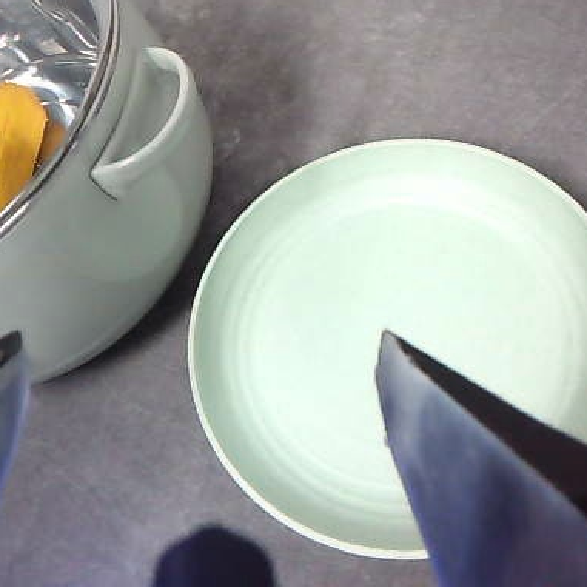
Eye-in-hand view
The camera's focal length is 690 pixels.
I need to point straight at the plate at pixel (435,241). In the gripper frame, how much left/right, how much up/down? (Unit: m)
right by 0.119 meters, down by 0.069 meters
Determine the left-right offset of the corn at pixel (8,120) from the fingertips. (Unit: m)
left by 0.114 meters
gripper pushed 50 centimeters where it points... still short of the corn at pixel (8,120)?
nope
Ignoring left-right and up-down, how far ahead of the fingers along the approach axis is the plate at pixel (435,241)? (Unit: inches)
8.3 inches
